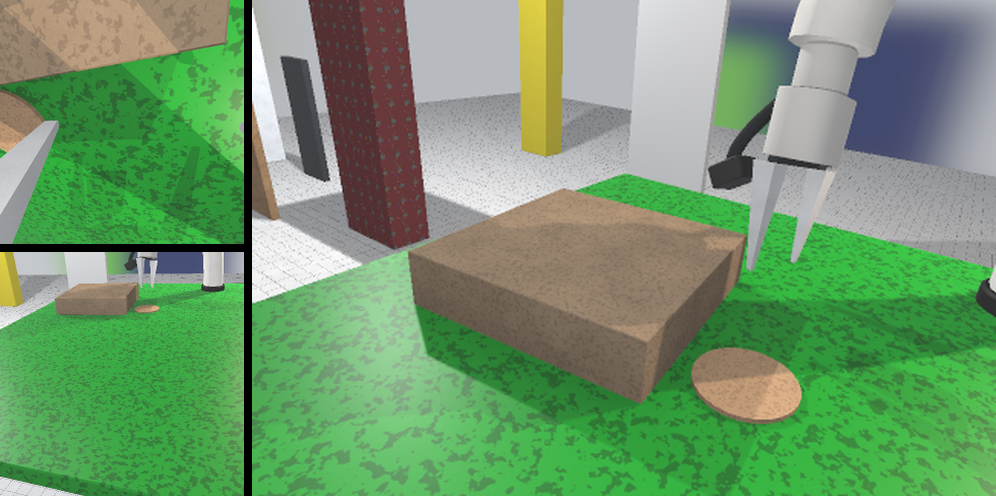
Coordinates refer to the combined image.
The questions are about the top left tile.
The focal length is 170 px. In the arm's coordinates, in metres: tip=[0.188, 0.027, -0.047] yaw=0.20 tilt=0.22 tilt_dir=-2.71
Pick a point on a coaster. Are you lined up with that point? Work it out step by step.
Coaster: pixel (7, 118)
Going straight down, the gripper lands at: (151, 90)
Offset right in the picture ≈ -0.132 m
Offset up in the picture ≈ -0.045 m
Picture right, in the arm's axes = (cos(yaw), sin(yaw)) = (cos(0.20), sin(0.20)) = (0.980, 0.199)
Picture up, in the arm's axes = (-sin(yaw), cos(yaw)) = (-0.199, 0.980)
Move = offset right × picture right + offset up × picture up = -0.132 × (0.980, 0.199) + (-0.045) × (-0.199, 0.980) = (-0.120, -0.070) m
Goal = tip + move = (0.188, 0.027) + (-0.120, -0.070) = (0.068, -0.043) m
Length of the move = √((-0.120)² + (-0.070)²) = 0.139 m
Lined up (within 0.02 m)? 0.139 ≥ 0.02, so no
